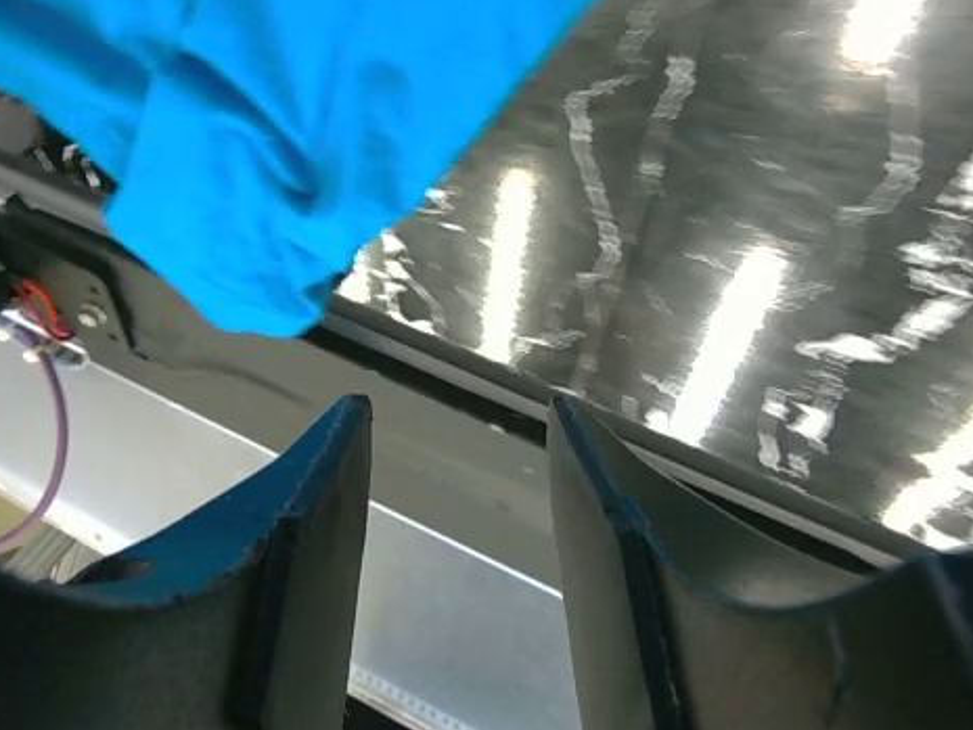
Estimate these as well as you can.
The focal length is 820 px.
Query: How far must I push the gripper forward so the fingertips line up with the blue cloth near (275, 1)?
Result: About 14.1 cm.
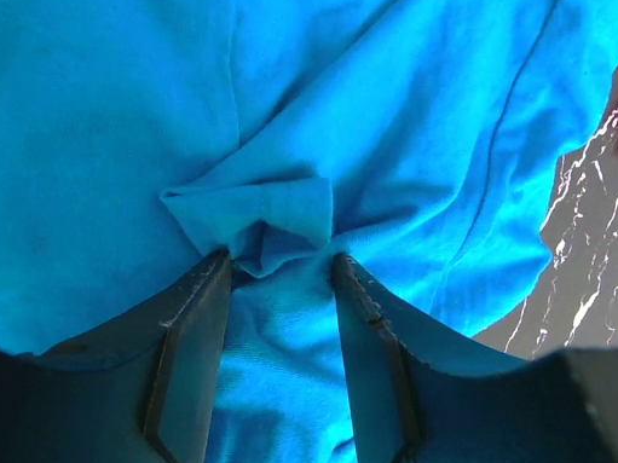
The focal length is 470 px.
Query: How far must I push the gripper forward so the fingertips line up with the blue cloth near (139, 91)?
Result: About 1.5 cm.
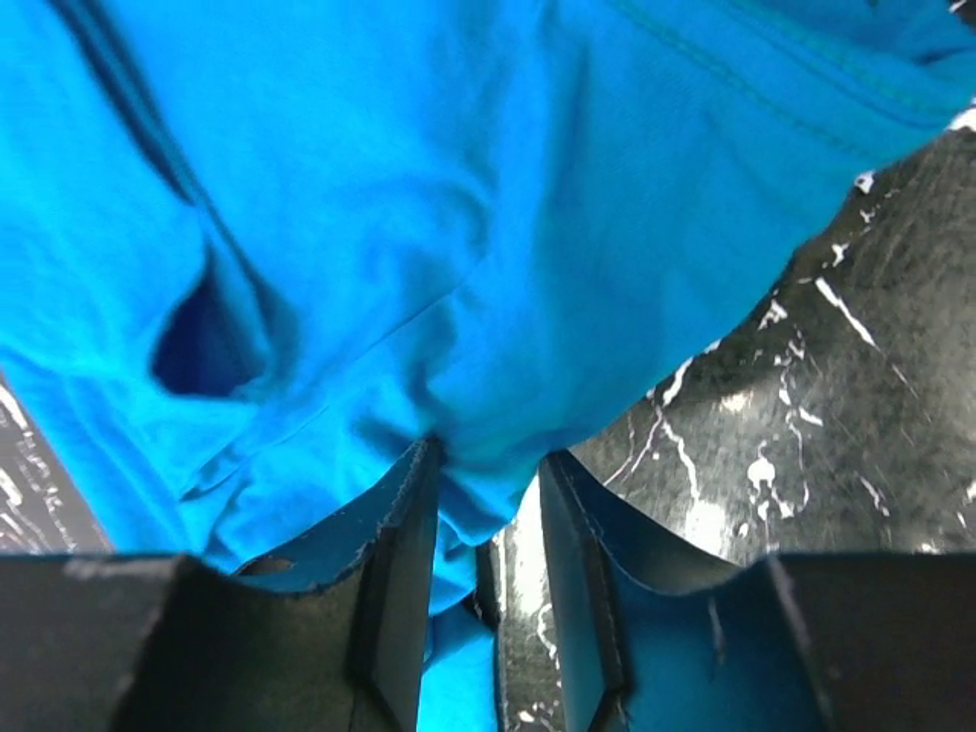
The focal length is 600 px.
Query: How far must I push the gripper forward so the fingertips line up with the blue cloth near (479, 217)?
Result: About 2.2 cm.
